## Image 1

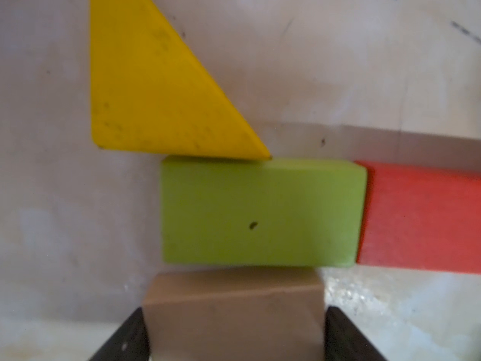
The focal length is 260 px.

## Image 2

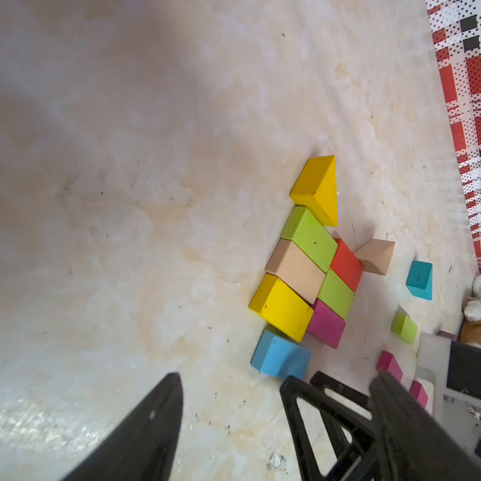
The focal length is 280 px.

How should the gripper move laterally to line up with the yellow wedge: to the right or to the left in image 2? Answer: right
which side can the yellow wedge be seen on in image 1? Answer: left
